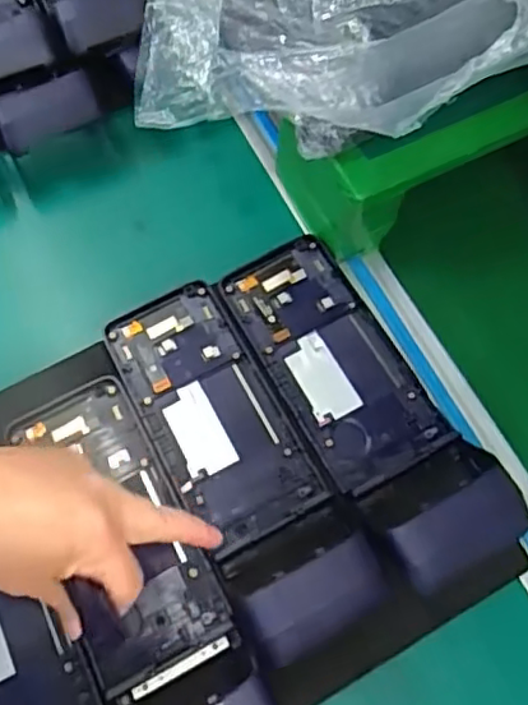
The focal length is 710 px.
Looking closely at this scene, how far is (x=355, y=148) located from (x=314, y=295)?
0.11m

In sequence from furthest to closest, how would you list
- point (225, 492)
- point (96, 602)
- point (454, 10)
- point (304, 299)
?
point (304, 299)
point (225, 492)
point (454, 10)
point (96, 602)

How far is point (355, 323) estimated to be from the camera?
0.49 m

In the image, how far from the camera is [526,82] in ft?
1.46

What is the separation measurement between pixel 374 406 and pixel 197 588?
0.15m

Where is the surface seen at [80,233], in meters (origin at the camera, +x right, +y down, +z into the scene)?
(-0.142, -0.093, 0.535)

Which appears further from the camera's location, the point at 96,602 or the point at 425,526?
the point at 425,526

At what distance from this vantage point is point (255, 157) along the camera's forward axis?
1.742ft

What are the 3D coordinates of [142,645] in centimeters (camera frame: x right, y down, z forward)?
(-7.0, 16.2, 41.7)

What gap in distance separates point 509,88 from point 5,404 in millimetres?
377

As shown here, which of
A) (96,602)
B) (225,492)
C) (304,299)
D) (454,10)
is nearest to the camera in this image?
(96,602)

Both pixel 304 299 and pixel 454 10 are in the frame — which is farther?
pixel 304 299

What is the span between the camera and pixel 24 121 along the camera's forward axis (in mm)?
468

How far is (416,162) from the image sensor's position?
1.397ft

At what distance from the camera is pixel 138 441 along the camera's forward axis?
0.45 meters

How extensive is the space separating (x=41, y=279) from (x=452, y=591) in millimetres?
345

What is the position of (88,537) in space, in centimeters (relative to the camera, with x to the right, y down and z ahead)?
(-8.2, 8.4, 33.5)

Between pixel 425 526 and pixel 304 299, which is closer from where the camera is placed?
pixel 425 526

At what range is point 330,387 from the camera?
0.47 meters

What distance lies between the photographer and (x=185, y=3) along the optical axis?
0.37 m

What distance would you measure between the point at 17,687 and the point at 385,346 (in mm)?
297

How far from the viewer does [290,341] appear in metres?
0.48

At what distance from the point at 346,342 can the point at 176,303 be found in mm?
116
